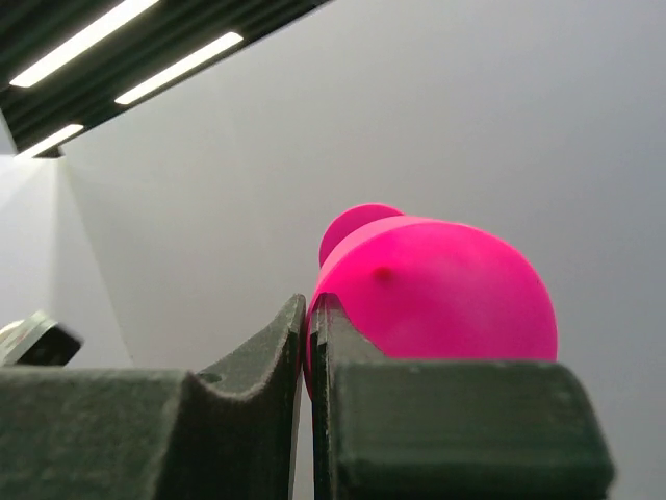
Compute the depth of pixel column 517, row 111 in camera coordinates. (in mm)
543 mm

I'd like the distance from the camera to pixel column 587, row 118. (in mm)
515 mm

Range to pixel column 607, row 275? (in mm)
538 mm

